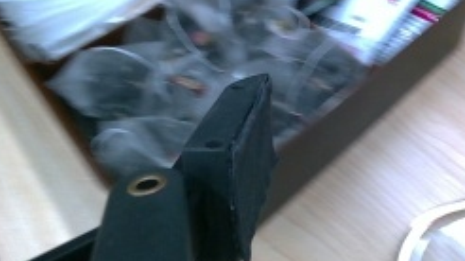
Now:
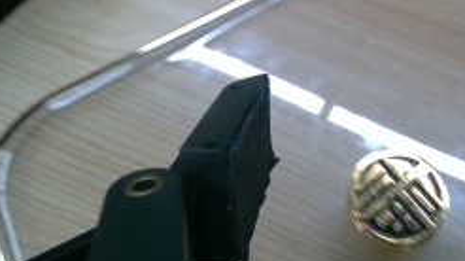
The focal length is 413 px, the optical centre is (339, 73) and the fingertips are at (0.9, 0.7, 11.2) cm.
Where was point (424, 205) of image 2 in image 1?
out of view
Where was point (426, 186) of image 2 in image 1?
out of view
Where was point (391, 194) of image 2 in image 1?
out of view
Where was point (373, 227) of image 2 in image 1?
out of view
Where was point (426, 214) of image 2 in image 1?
out of view
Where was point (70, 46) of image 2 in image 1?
[441, 160]
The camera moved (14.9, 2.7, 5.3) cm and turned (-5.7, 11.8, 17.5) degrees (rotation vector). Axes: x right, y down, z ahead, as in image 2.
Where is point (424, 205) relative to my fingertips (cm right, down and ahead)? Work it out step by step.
Same point in image 1: out of view, so can't triangulate
Depth ≈ 14.2 cm
Right of the camera = (x − centre x) × depth / focal length = (424 − 339) × 14.2 / 413 = 2.9 cm
Down from the camera = (y − centre y) × depth / focal length = (205 − 73) × 14.2 / 413 = 4.5 cm
From the fingertips = (right, down, depth) − fingertips = (2.9, 4.5, 14.2) − (0.9, 0.7, 11.2) = (2.0, 3.8, 3.0) cm
If I closed now, would that point be between the fingertips? no
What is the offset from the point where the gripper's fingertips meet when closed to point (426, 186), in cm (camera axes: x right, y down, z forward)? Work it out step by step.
Same point in image 1: out of view, so can't triangulate
Depth ≈ 14.5 cm
Right of the camera = (x − centre x) × depth / focal length = (426 − 339) × 14.5 / 413 = 3.1 cm
Down from the camera = (y − centre y) × depth / focal length = (186 − 73) × 14.5 / 413 = 4.0 cm
From the fingertips = (right, down, depth) − fingertips = (3.1, 4.0, 14.5) − (0.9, 0.7, 11.2) = (2.2, 3.3, 3.3) cm
If I closed now, would that point be between the fingertips? no
